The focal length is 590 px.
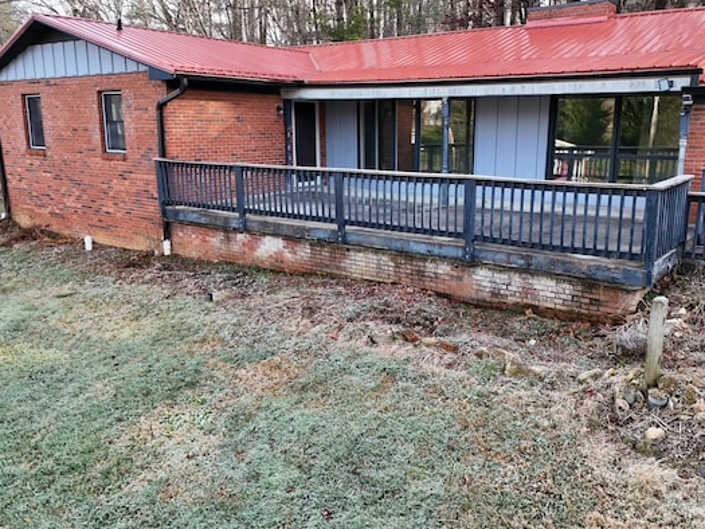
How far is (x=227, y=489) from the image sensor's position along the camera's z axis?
394 cm

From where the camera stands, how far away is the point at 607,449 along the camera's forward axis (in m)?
3.93

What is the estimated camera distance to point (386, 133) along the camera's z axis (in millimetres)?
12585

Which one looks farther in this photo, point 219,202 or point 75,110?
point 75,110

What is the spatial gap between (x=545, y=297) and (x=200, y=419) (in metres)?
4.04

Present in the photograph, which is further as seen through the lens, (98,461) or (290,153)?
(290,153)

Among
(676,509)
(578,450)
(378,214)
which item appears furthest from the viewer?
(378,214)

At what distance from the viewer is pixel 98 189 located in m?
11.5

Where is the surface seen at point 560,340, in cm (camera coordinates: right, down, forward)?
(218, 79, 607)

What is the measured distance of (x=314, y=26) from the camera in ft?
78.3

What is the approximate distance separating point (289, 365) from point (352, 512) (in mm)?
2252

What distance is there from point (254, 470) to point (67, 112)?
32.5 ft

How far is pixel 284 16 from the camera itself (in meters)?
24.6

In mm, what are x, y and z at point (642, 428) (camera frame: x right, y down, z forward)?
(2040, 1156, 4073)

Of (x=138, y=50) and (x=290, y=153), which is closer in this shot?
(x=138, y=50)

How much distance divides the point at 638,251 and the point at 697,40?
5.38 meters

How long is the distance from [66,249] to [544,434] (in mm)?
10349

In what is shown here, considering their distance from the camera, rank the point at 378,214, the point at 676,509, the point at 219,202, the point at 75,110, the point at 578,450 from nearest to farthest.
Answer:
the point at 676,509 < the point at 578,450 < the point at 378,214 < the point at 219,202 < the point at 75,110

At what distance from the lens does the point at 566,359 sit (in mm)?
5541

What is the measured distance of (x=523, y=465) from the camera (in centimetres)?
388

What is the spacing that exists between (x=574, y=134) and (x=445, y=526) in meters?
8.30

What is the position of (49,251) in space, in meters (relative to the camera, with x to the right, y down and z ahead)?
(-5.86, -0.25, 11.53)

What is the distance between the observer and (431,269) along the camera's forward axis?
24.8ft
